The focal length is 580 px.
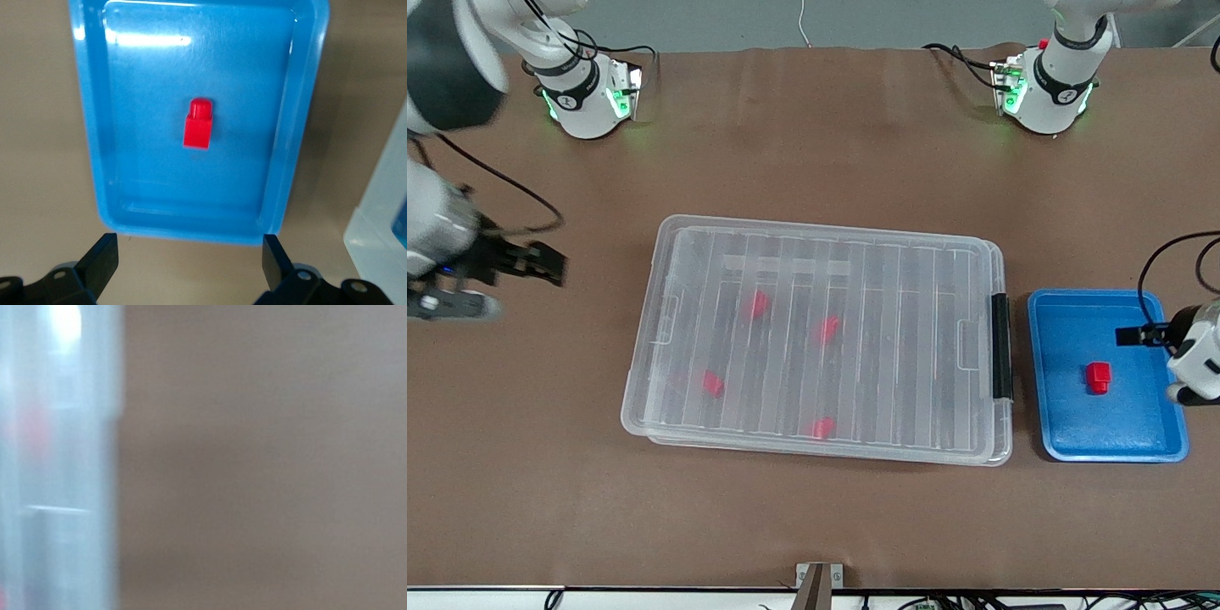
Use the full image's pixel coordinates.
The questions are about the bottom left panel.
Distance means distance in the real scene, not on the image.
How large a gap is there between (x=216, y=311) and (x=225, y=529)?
175mm

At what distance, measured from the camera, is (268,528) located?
1.584 ft

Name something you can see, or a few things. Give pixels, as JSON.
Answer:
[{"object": "large clear box", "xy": [86, 376]}]

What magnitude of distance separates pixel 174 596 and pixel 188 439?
136 millimetres

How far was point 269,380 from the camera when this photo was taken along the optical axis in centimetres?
46.8

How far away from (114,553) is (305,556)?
0.161m

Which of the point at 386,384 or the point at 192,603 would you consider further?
the point at 192,603

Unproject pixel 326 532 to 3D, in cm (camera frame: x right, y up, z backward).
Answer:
(10.4, -6.3, -47.9)

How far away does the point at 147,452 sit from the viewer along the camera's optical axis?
1.586ft

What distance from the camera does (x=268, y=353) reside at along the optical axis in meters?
0.465

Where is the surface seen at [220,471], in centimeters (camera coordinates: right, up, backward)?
(1.4, -1.2, -48.0)

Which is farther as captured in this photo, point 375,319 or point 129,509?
point 129,509

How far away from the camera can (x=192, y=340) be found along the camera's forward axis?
0.469 meters

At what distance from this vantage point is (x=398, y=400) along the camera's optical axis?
1.507ft

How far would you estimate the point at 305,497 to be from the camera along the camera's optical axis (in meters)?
0.477

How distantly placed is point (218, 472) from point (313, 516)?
87 mm

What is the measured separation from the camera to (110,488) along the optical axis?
1.597 ft
